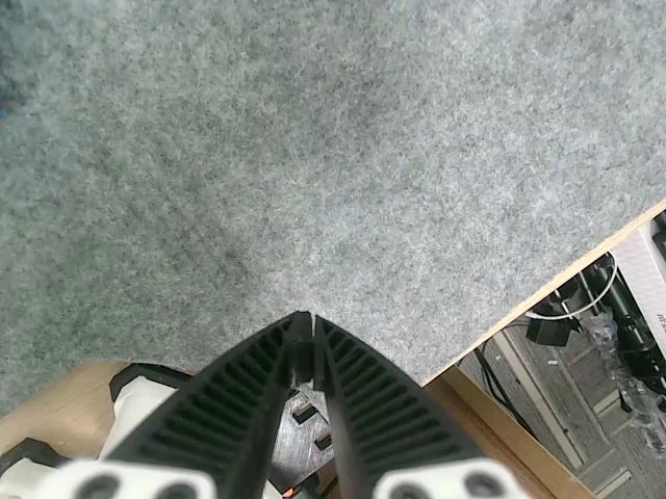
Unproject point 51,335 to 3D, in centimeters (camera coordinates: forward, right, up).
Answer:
(18.1, -11.2, -3.3)

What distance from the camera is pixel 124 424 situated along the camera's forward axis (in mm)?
181

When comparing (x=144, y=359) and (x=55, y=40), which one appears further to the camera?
(x=144, y=359)

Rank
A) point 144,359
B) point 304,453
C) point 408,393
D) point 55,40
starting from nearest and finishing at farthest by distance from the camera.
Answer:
point 408,393, point 55,40, point 144,359, point 304,453

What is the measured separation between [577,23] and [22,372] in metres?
0.269

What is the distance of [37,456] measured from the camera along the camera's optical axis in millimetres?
190

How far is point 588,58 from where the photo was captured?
0.206 metres

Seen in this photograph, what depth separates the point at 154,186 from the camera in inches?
7.09

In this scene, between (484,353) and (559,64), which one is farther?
(484,353)

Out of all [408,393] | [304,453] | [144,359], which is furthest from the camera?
[304,453]

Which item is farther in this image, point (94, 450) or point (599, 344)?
point (599, 344)

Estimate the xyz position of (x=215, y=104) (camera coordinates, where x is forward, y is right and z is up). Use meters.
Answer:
(0.177, -0.048, 0.055)

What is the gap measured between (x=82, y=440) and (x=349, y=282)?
0.130 metres

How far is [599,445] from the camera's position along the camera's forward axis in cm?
110.2

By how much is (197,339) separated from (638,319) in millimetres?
987

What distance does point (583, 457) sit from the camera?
1099 mm

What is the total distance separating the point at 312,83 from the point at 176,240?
0.082m

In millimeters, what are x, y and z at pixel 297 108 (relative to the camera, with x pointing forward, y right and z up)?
(184, -18, 56)

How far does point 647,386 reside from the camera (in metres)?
1.009

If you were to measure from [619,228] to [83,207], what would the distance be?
0.773 ft

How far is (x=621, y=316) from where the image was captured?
0.945 metres

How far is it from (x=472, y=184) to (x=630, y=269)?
82.1 centimetres

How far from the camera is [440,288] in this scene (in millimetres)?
213
